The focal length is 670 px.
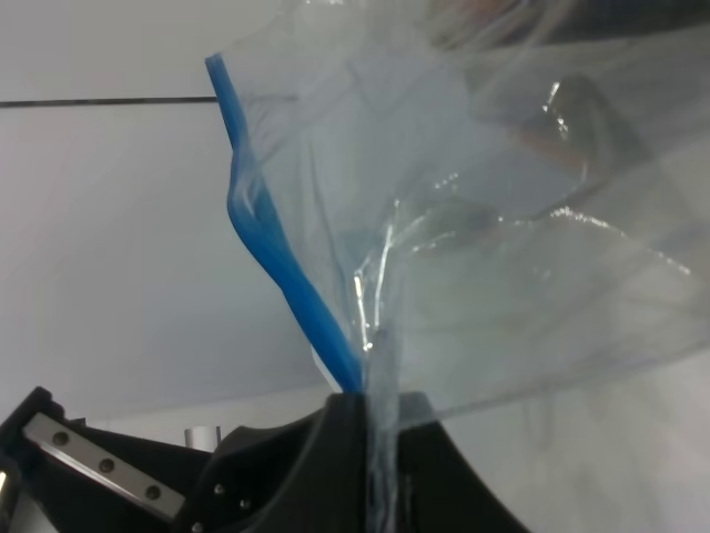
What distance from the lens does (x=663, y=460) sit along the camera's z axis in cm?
30.0
